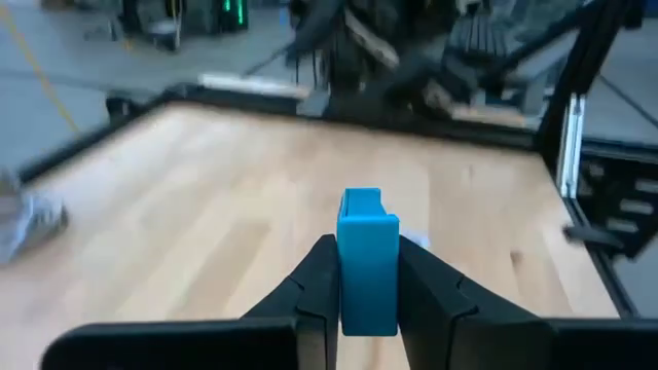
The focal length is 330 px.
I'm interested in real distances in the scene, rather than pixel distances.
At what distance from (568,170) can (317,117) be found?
419 mm

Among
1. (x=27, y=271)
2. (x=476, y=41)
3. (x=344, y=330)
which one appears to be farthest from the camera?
(x=476, y=41)

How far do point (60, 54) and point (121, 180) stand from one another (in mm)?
4368

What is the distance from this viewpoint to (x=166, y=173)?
1.610ft

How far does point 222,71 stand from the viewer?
135.73 inches

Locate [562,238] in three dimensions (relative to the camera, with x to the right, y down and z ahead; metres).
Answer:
(0.287, 0.063, 0.409)

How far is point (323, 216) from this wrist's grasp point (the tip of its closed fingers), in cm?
31.9

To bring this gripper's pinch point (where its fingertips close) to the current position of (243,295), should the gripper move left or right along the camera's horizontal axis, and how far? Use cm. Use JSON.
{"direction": "left", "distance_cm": 9.8}

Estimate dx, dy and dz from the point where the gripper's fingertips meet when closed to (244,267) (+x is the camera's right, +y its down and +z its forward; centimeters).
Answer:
(-10.4, 6.6, 24.7)

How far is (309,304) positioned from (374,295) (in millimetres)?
32

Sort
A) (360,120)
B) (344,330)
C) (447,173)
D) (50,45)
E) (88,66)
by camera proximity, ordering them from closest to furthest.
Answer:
1. (344,330)
2. (447,173)
3. (360,120)
4. (88,66)
5. (50,45)

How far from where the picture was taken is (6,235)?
13.77 inches

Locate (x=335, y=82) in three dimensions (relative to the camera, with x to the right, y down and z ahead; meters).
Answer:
(0.007, -0.195, 0.613)

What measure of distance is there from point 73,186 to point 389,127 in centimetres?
50.2

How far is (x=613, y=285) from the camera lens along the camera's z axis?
1.153ft

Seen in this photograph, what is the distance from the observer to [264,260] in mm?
366

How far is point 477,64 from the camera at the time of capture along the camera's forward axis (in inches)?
29.14

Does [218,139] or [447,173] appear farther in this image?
[218,139]

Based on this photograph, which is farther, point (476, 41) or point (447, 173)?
point (476, 41)

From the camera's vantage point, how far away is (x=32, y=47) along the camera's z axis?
3742 mm

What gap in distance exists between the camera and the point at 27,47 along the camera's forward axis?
372.7 centimetres

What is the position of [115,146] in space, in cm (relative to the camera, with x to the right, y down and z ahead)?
(-35.9, -7.0, 54.8)

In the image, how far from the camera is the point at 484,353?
0.048 m

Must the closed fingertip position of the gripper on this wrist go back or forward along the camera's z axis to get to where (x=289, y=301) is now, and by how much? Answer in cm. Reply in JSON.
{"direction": "back", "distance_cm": 4.6}

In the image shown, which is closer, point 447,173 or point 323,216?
point 323,216

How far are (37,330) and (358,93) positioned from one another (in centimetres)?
53.6

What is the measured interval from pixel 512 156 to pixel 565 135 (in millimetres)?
83
